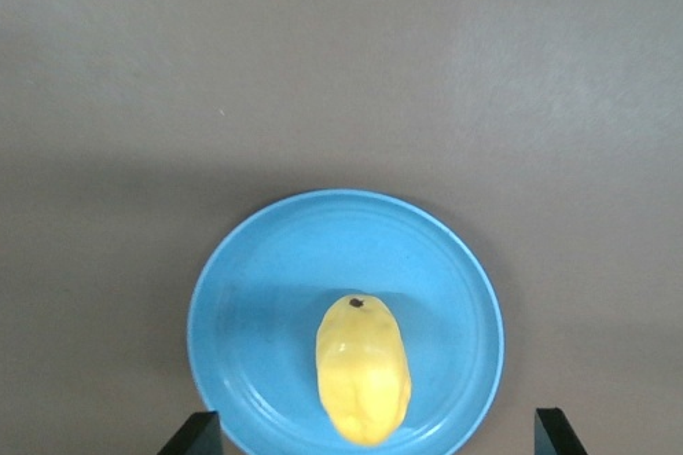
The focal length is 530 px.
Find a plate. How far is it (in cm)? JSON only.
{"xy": [320, 246], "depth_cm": 33.4}
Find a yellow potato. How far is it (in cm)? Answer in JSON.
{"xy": [363, 377], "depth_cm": 28.6}
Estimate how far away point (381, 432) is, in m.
0.297
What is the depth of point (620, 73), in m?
0.318
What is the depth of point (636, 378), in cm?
34.9
